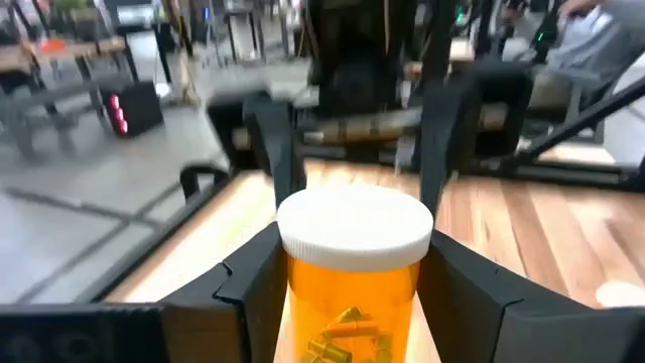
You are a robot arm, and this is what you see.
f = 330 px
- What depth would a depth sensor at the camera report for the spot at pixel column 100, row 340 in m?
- Maybe 0.04 meters.
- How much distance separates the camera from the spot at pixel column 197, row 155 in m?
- The camera is 2.86 meters from the spot at pixel column 197, row 155.
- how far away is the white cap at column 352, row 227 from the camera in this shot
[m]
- Its depth is about 0.09 meters.
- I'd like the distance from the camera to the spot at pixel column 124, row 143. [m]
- 3.18 meters or so.
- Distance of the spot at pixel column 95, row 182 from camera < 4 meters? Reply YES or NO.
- YES
